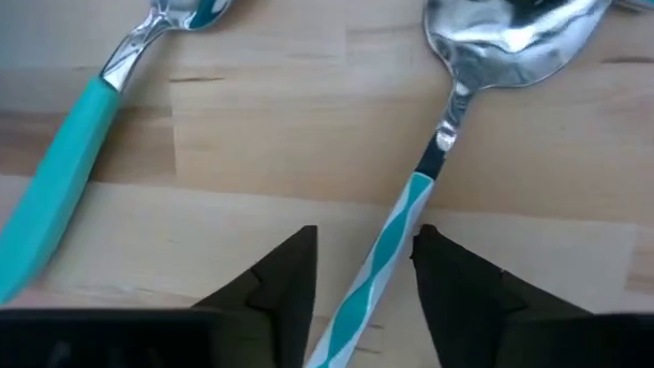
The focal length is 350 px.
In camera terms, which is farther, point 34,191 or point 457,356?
point 34,191

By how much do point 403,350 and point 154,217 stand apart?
0.107 metres

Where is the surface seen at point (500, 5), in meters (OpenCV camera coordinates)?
(0.043, -0.044, 0.086)

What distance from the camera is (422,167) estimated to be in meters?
0.103

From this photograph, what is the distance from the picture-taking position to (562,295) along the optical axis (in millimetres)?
105

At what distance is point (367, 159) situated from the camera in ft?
0.367

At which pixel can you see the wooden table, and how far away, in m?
(252,148), 0.121 m

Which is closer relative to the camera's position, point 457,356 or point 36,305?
point 457,356

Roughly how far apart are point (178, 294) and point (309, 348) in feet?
0.190

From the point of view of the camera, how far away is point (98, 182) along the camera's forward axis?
14.2 cm

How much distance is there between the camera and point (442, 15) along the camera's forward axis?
91 mm

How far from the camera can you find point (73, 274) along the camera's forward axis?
0.155 m

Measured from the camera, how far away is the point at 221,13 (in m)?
0.108

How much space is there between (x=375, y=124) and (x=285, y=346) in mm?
69

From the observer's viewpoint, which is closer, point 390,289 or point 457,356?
point 457,356

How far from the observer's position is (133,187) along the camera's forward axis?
13.8 cm

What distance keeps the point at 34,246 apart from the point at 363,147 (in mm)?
138

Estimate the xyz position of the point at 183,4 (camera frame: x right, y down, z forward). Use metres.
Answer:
(-0.044, -0.055, 0.106)
